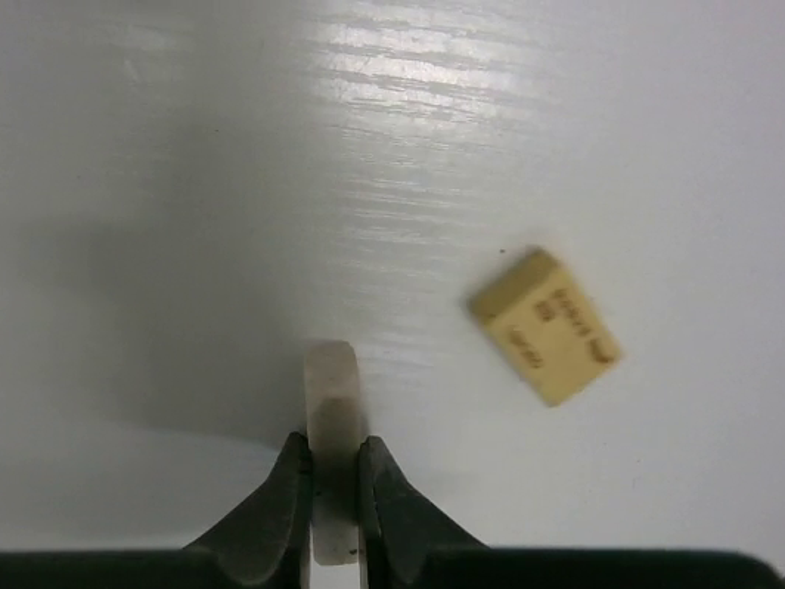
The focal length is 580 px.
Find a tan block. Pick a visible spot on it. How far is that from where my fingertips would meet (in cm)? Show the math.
Where the fingertips would meet: at (335, 449), depth: about 14.9 cm
Tan block: at (543, 326), depth: about 13.1 cm
Forward = object depth - fingertip depth = 13.1 - 14.9 = -1.8 cm
Right of the fingertips: about 4.7 cm
Down from the fingertips: about -3.0 cm
Straight-line distance = sqrt(forward^2 + right^2 + down^2) = sqrt((-1.8)^2 + 4.7^2 + (-3.0)^2) = 5.9 cm
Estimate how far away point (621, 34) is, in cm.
11.1
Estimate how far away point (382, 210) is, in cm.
12.1
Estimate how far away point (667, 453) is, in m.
0.175
